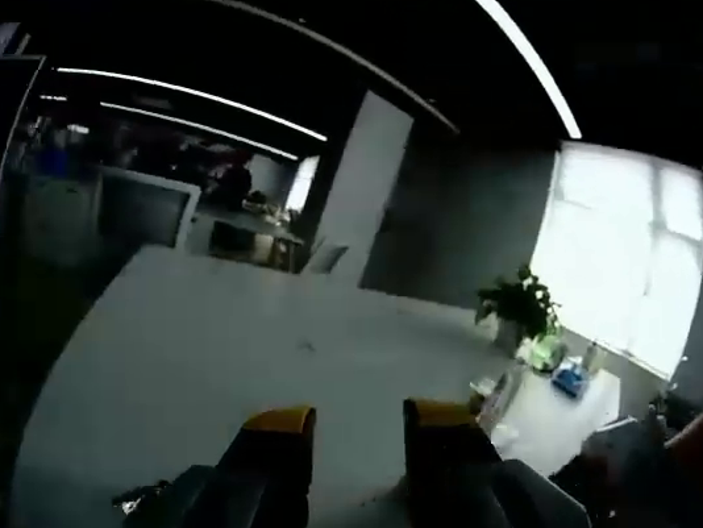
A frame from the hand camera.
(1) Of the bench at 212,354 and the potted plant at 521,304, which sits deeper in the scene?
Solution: the potted plant
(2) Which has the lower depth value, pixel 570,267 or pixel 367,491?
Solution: pixel 367,491
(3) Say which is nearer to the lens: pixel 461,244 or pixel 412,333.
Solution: pixel 412,333
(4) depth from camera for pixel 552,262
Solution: around 6.8 ft
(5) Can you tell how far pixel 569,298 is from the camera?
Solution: around 6.2 ft
